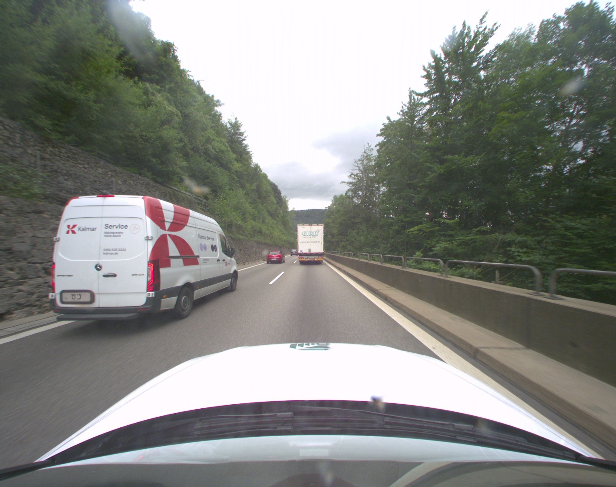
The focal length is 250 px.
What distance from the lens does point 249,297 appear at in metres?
7.74

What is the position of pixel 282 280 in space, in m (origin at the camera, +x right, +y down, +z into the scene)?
(-1.25, 1.79, 12.10)

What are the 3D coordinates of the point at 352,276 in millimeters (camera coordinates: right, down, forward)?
(2370, 1707, 13065)

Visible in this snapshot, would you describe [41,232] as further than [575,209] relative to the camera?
No

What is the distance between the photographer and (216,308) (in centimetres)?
640

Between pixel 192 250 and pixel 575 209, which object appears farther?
pixel 575 209

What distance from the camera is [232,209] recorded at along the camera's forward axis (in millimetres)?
29948

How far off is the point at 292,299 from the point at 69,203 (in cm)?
543

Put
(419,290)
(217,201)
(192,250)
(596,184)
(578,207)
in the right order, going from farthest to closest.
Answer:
(217,201), (578,207), (596,184), (419,290), (192,250)

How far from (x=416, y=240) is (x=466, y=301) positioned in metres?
17.5

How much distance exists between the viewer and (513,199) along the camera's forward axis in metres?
13.5

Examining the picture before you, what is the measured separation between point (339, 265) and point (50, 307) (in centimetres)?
1898

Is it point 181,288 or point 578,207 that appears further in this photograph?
point 578,207

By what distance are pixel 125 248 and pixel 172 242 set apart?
1.34m

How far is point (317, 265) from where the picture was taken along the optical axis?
2298cm

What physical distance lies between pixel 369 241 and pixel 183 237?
31.3 metres

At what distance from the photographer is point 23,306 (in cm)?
332

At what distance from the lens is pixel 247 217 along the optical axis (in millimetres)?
33765

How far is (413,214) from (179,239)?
835 inches

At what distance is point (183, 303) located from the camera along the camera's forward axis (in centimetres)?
557

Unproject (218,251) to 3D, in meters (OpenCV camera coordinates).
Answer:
(-2.80, 0.26, 7.78)

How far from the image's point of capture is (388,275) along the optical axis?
9367 millimetres

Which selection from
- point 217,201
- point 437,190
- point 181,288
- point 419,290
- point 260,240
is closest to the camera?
point 181,288
